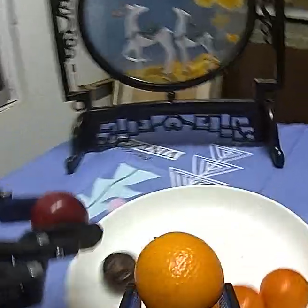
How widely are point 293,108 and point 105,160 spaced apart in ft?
2.929

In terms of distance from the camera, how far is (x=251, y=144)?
1.766 feet

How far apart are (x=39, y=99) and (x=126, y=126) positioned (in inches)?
39.63

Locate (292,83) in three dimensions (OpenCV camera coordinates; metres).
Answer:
(0.549, -0.314, 1.071)

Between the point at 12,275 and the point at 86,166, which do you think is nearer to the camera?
the point at 12,275

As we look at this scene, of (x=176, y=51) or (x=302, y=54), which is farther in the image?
(x=302, y=54)

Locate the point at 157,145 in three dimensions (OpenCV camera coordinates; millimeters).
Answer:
(7, -17, 573)

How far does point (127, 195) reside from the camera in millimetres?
422

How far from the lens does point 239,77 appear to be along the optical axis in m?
1.224

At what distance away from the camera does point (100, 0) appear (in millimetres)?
458

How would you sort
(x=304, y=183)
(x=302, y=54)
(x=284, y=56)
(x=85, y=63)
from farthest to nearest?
(x=85, y=63) → (x=302, y=54) → (x=284, y=56) → (x=304, y=183)

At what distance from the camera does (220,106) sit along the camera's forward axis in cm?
51.4

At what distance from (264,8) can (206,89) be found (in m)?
0.857

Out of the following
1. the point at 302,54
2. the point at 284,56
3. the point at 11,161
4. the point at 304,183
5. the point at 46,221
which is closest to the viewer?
the point at 46,221

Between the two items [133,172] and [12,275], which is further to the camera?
[133,172]

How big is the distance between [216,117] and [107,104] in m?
1.260

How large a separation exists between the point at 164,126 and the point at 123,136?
8.4 cm

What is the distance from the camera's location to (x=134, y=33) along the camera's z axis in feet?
1.567

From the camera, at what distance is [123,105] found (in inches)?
21.26

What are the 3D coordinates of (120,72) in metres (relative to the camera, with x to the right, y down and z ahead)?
(-0.062, -0.149, 0.510)

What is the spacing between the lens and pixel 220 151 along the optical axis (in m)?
0.528

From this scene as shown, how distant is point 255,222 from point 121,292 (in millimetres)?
171

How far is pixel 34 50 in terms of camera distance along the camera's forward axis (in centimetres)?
128.4
